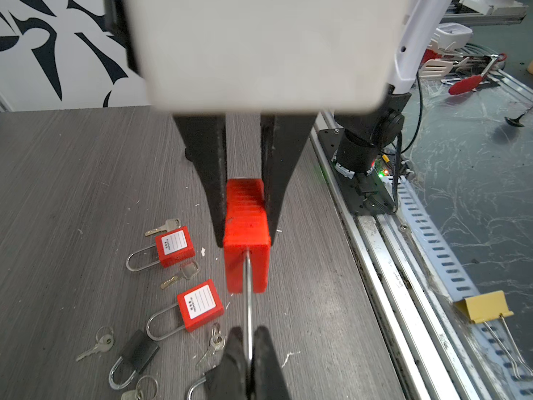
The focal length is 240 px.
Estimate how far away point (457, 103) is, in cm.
56.3
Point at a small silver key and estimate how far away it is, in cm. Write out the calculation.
Pixel: (171, 224)
Endpoints: (144, 233), (180, 221)
Size in pixels = sqrt((180 - 144)^2 + (233 - 221)^2) = 38 px
Physical size: about 5.5 cm
Distance = focal length * physical size / size in pixels = 240 * 5.5 / 38 = 34.7 cm
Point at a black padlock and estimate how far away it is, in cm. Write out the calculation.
Pixel: (140, 348)
Endpoints: (119, 354), (143, 371)
Size in pixels = sqrt((143 - 119)^2 + (371 - 354)^2) = 29 px
Physical size: about 3.1 cm
Distance = focal length * physical size / size in pixels = 240 * 3.1 / 29 = 25.7 cm
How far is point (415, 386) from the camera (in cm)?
25.2
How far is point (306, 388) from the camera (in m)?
0.251
